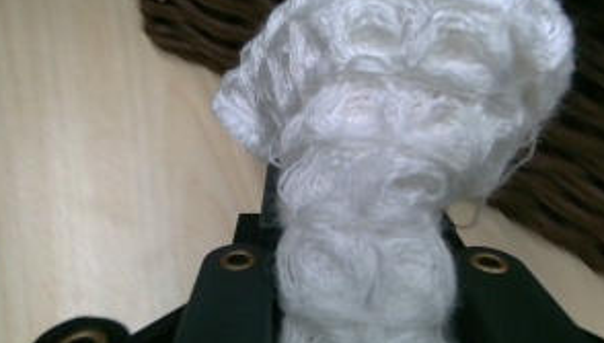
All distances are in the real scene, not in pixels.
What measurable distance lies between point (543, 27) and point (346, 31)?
2.8 centimetres

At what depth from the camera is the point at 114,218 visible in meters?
0.147

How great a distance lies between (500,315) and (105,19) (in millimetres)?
181

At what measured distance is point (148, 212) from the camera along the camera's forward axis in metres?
0.150

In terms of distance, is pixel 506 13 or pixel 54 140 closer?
pixel 506 13

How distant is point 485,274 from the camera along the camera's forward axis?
0.072 metres

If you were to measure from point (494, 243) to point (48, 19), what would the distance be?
0.194 metres

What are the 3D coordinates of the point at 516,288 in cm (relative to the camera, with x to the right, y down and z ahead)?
(3.2, 1.8, 6.9)

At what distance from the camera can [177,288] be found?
0.461 feet

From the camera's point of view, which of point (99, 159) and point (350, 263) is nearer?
point (350, 263)

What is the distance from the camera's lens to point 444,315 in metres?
0.067

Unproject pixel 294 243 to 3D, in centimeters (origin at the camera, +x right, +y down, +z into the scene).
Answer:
(-0.1, 1.1, 7.1)

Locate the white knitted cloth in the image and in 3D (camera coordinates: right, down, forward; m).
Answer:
(393, 165), at (0.014, -0.001, 0.067)

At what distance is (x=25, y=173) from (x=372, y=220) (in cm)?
13.3

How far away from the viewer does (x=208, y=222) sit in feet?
0.495

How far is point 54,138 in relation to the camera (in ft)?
0.512

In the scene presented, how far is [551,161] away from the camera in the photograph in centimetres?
13.2

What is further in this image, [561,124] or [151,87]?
[151,87]
